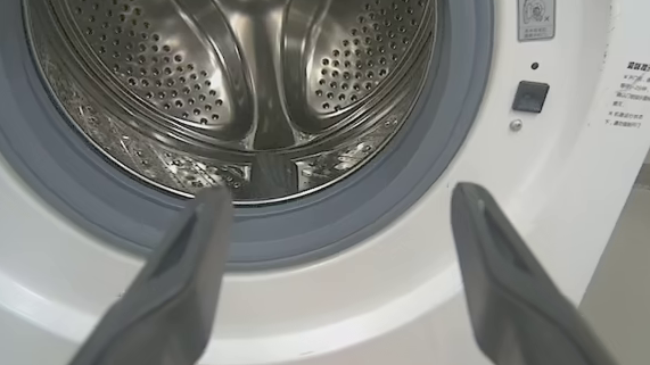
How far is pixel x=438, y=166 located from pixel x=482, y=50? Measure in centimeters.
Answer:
8.9 cm
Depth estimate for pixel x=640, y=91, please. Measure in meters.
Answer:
0.360 m
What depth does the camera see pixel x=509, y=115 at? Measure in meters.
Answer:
0.382 m
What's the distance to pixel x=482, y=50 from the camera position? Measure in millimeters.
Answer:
352 mm
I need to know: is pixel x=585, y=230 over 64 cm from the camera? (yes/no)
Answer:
No
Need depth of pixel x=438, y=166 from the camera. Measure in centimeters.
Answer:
39.8 cm
